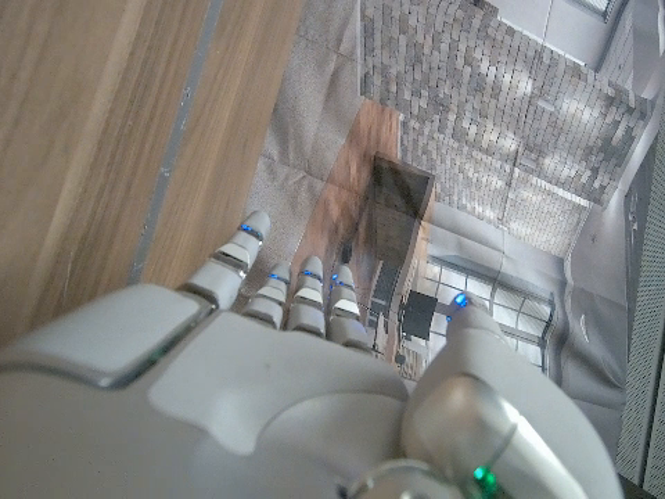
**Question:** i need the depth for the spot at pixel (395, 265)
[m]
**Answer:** 0.560 meters

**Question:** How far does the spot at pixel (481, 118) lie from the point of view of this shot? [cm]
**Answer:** 60.3 centimeters

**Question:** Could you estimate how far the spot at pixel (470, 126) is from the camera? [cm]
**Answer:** 59.9 centimeters

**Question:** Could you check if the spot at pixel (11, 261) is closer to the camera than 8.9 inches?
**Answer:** Yes

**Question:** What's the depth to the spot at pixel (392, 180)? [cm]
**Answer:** 56.8 centimeters

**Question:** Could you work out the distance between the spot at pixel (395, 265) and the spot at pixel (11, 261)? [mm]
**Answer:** 481 millimeters

